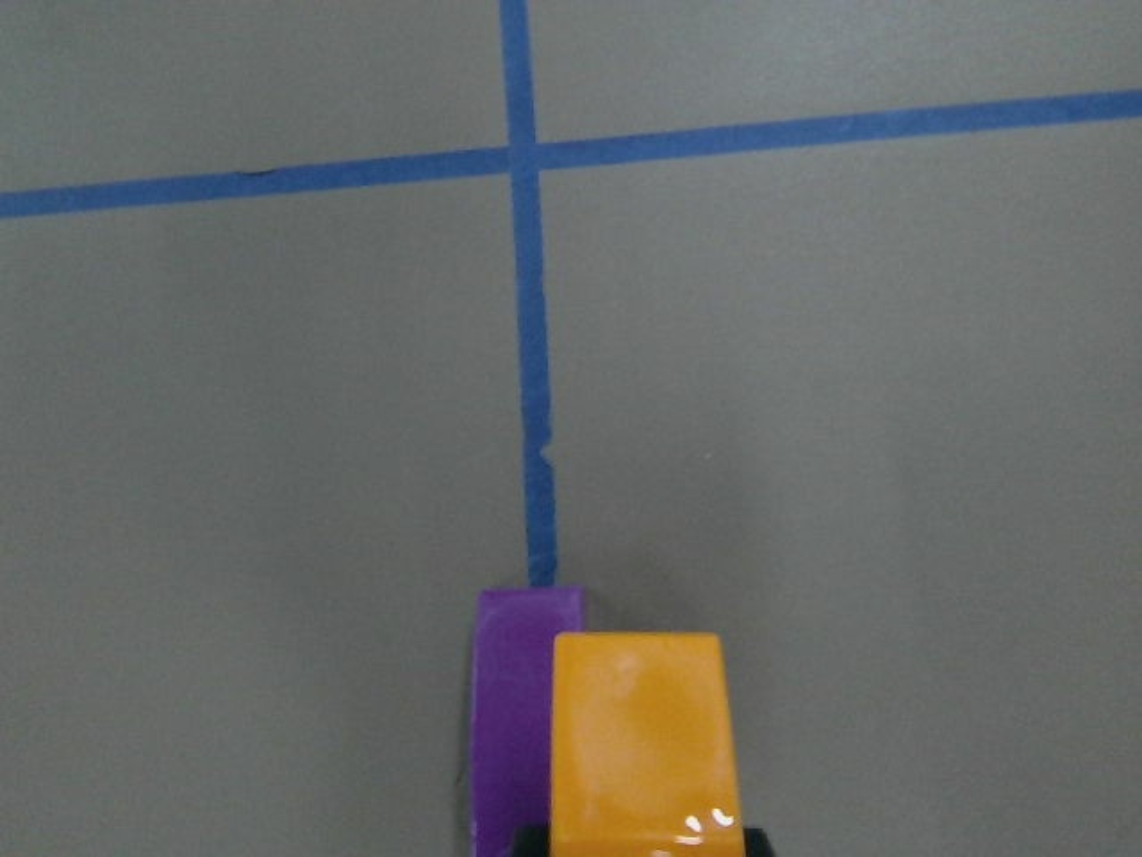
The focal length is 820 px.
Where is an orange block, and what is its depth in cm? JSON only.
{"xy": [645, 768], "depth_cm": 14.7}
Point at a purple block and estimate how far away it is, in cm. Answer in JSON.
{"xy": [521, 620], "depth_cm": 22.8}
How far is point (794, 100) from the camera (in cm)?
27.8
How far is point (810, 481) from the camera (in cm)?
25.9
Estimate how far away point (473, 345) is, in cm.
27.5
